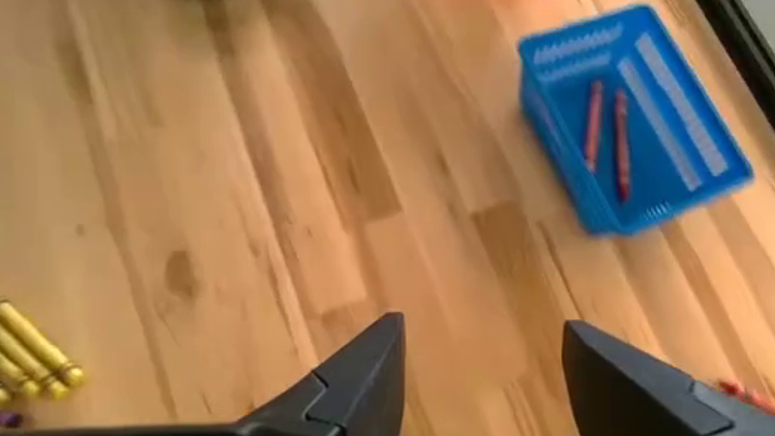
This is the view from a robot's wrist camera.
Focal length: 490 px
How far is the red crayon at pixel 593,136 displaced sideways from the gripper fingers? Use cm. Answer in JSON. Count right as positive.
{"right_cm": 9.6}
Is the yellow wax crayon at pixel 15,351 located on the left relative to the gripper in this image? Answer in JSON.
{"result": true}
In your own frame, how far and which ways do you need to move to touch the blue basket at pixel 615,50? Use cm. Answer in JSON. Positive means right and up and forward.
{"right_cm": 11.6, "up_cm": 7.3, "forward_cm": 31.2}
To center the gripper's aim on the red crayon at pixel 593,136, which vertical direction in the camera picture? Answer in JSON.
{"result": "up"}
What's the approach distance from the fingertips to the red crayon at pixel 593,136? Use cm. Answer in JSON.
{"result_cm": 28.2}
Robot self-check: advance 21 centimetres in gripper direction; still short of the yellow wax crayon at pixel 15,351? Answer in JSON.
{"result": false}
